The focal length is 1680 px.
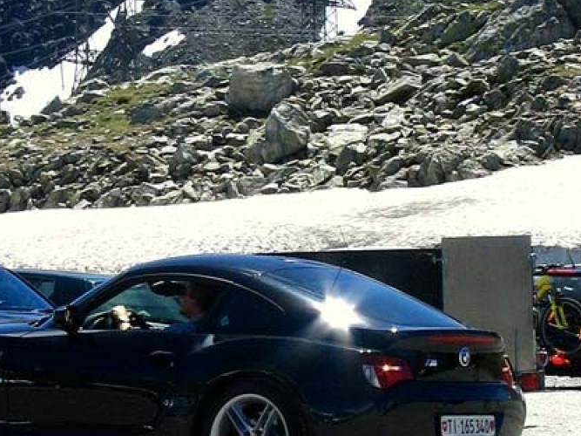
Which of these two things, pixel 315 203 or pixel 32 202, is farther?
pixel 32 202

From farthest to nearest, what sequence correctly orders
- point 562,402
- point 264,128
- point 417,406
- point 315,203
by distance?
point 264,128
point 315,203
point 562,402
point 417,406

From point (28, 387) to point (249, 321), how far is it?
1510 millimetres

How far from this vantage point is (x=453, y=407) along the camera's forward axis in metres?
9.71

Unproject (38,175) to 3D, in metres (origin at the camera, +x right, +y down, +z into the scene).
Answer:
(-10.80, -1.81, 71.53)

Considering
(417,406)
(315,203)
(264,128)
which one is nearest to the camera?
(417,406)

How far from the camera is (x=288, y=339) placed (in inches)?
383

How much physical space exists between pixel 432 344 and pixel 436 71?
6478cm

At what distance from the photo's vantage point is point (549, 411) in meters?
17.6

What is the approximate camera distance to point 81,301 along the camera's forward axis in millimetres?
10519

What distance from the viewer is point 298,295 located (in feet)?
32.8

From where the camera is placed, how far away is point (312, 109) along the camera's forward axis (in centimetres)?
7105

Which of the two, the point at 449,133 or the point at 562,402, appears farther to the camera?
the point at 449,133

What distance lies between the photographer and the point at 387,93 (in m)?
70.8

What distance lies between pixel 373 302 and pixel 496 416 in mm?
1005

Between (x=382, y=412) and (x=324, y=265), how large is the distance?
5.67ft

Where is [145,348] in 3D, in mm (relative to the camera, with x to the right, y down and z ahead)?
(-878, 787, 10102)

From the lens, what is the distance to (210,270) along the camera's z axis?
407 inches

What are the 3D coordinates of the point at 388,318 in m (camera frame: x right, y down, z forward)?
(0.59, 0.60, 10.06)

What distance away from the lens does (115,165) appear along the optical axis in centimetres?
6961

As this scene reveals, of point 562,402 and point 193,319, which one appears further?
point 562,402

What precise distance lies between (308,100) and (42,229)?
63.9ft

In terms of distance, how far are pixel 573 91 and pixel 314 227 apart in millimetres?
17330
